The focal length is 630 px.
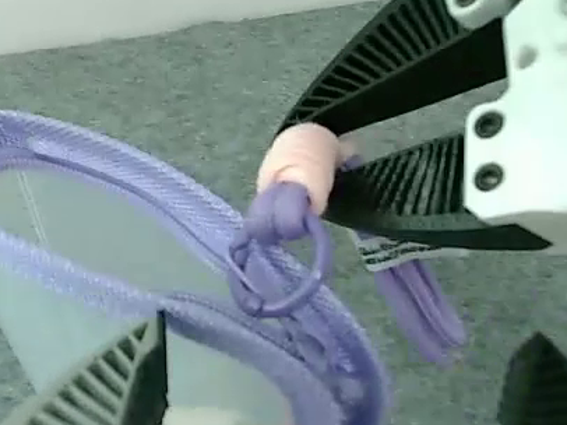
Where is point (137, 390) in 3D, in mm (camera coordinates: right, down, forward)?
(-24, 29, 102)

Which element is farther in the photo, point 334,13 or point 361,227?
point 334,13

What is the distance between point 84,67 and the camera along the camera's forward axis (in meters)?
0.53

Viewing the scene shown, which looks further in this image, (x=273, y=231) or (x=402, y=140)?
(x=402, y=140)

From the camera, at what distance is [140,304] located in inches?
5.85

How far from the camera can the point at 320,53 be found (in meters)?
0.62

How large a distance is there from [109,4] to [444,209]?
1.594 ft

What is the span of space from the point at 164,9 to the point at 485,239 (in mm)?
510

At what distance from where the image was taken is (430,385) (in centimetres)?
38.4

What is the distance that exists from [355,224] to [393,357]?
260mm

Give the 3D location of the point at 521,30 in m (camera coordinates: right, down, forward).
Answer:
(0.043, -0.033, 0.121)

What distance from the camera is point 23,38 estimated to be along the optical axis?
1.702 ft

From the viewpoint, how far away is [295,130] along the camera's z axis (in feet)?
0.53

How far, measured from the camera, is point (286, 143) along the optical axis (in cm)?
15.4

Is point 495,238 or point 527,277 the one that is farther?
point 527,277

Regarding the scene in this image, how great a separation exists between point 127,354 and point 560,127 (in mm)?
85

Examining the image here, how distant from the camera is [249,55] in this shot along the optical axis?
0.59 metres
